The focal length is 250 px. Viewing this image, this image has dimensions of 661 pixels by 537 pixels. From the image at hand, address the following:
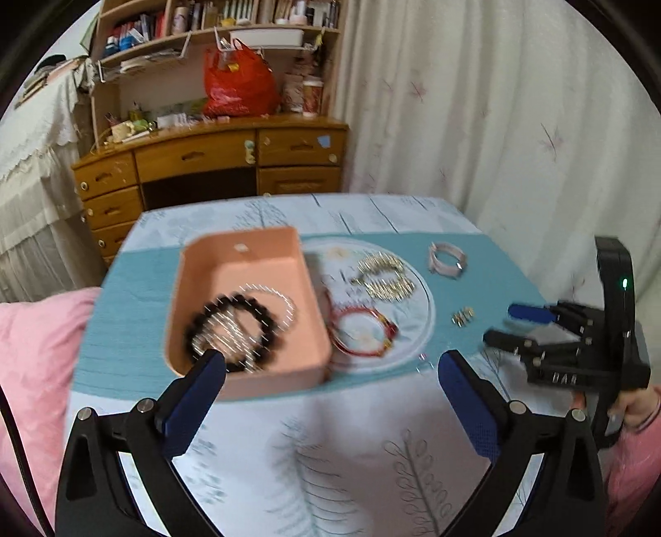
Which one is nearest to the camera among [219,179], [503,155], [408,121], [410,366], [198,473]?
[198,473]

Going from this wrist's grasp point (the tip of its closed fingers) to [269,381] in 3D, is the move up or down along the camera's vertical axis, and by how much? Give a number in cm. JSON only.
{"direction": "down", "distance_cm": 3.8}

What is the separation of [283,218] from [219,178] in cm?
66.7

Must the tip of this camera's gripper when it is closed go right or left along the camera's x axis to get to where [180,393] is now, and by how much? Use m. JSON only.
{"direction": "left", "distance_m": 0.051}

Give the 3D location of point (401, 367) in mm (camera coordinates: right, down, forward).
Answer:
(68, 82, 222)

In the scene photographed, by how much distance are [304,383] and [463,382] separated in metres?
0.133

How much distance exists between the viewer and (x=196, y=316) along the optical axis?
0.224m

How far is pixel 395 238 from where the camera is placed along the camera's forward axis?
385 millimetres

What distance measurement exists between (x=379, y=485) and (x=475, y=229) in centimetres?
48.5

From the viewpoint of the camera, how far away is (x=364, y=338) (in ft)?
0.801

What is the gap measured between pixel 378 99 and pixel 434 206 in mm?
446

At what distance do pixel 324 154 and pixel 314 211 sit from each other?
0.616 metres

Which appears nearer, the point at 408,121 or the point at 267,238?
the point at 267,238

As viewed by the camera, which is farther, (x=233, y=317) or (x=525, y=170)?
(x=525, y=170)

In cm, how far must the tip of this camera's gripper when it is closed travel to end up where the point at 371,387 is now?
10.2

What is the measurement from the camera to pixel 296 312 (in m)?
0.258

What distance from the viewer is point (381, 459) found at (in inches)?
6.20

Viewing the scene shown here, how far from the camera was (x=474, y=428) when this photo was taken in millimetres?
68

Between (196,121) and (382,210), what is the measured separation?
925 mm

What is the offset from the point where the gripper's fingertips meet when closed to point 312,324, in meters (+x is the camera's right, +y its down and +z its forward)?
(-0.016, 0.007, 0.108)

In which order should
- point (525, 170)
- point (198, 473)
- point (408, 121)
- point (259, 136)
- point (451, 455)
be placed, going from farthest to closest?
point (259, 136)
point (408, 121)
point (525, 170)
point (451, 455)
point (198, 473)

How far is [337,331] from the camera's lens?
24.7 centimetres

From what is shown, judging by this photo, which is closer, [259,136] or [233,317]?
[233,317]

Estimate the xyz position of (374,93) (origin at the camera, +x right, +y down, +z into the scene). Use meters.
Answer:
(0.147, -0.610, 0.657)

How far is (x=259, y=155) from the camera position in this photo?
84.2cm

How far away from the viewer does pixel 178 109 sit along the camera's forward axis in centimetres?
95.7

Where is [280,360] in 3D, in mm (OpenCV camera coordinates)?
(-44, 72, 216)
